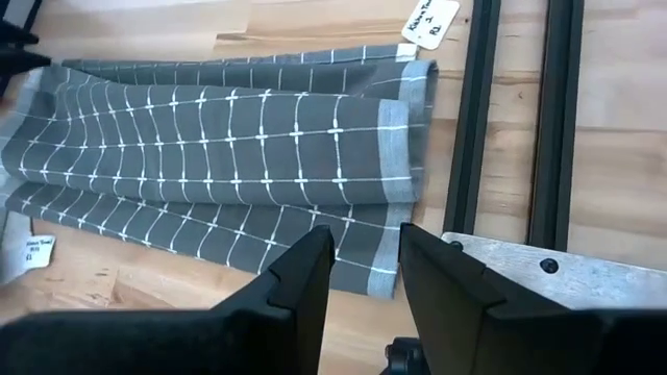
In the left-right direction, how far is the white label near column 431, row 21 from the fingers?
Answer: Maybe 7.8 centimetres right.
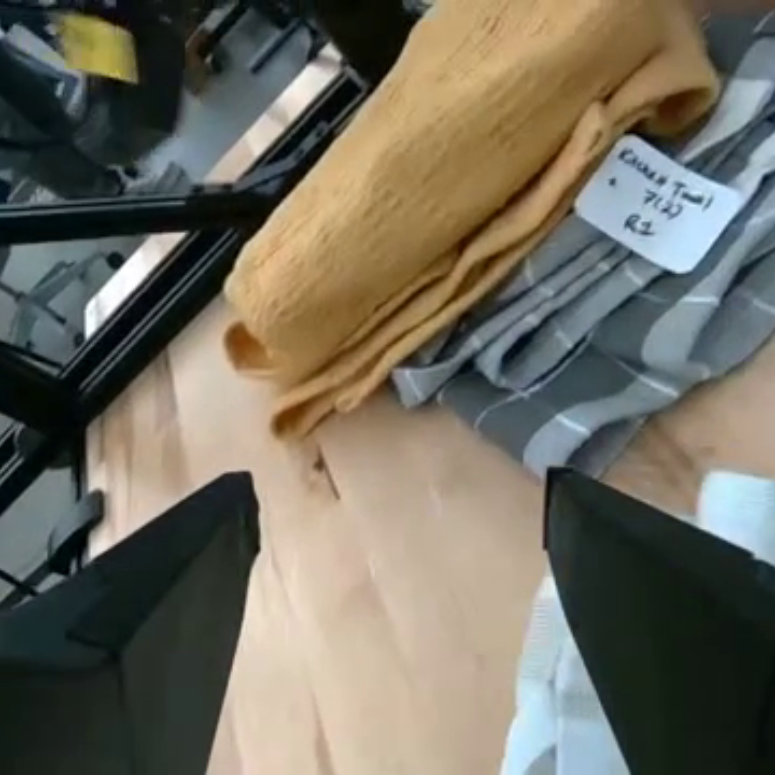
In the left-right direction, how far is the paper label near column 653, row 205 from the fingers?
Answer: Maybe 10.4 centimetres right.
